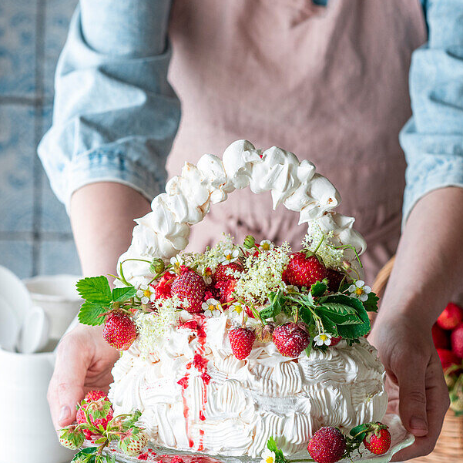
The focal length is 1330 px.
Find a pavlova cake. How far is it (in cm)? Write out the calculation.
Position in the image: (243, 316)
Endpoints: (239, 141), (245, 456)
Size in pixels = √((245 - 239)² + (456 - 141)²) = 315 px
Real size ≈ 25.4 cm
Distance = focal length · real size / size in pixels = 1330 · 25.4 / 315 = 107.2 cm
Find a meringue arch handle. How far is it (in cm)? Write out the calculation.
Position in the image: (224, 182)
Endpoints: (135, 219), (332, 184)
Size in pixels = √((332 - 135)² + (219 - 184)²) = 200 px
Real size ≈ 16.3 cm
Distance = focal length · real size / size in pixels = 1330 · 16.3 / 200 = 108.4 cm
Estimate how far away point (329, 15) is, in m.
1.482
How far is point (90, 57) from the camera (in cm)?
141.1
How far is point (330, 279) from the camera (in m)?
1.089
